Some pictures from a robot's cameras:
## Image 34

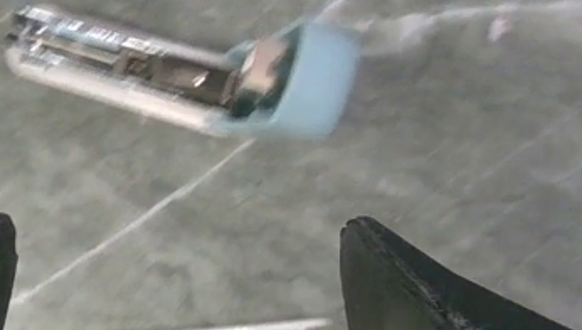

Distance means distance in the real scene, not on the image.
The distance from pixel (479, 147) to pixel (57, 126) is 6.6 inches.
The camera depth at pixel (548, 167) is 11.0 inches.
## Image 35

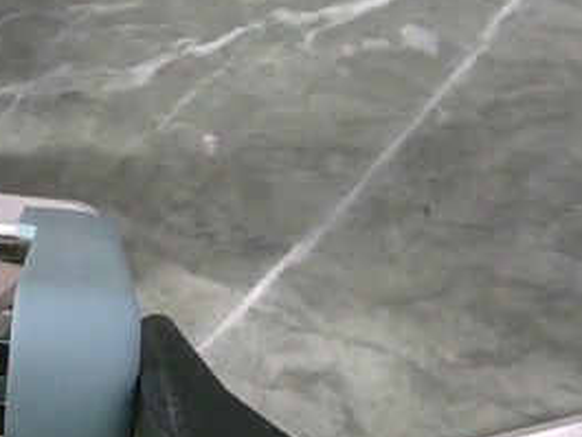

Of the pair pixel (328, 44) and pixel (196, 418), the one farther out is pixel (328, 44).
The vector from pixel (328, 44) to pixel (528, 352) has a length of 3.3 inches.
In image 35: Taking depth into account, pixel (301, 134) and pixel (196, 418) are 5.7 inches apart.
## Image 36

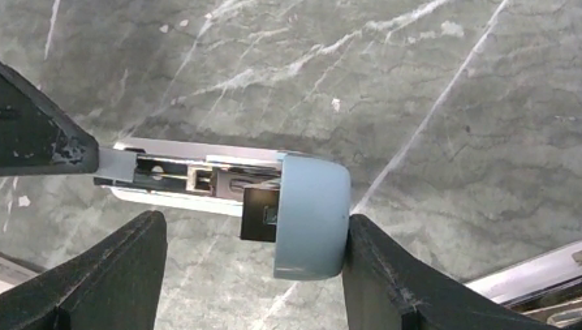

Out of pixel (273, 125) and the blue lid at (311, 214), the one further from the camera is pixel (273, 125).
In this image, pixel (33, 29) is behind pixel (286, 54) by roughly 2.0 inches.
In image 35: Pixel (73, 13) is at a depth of 9.5 inches.
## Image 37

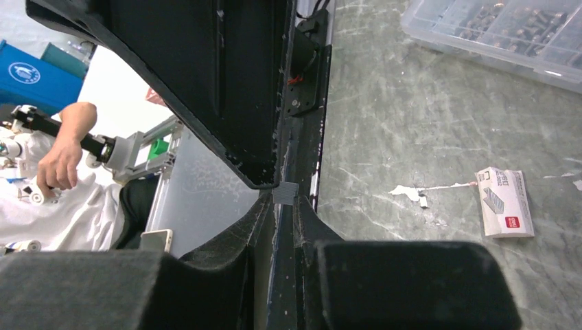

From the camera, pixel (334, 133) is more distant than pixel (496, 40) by 6.3 inches.
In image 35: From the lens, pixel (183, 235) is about 9.4 inches away.
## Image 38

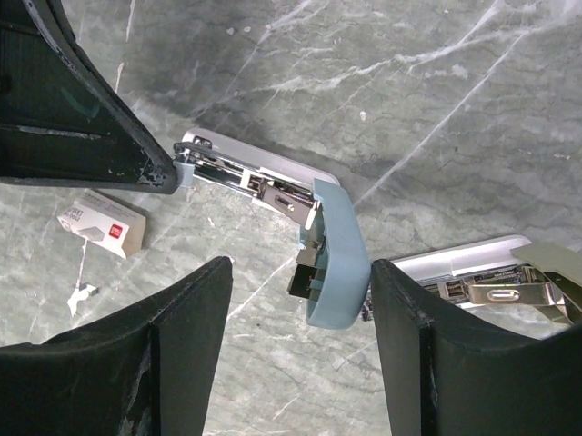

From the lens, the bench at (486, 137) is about 7.9 inches away.
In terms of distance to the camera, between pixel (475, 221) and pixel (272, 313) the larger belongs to pixel (272, 313).
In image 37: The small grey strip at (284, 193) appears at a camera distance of 6.0 inches.
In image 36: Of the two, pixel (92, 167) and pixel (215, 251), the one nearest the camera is pixel (92, 167).
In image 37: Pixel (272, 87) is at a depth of 4.4 inches.
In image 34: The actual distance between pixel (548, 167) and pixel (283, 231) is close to 3.9 inches.
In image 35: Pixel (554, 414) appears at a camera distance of 9.1 inches.
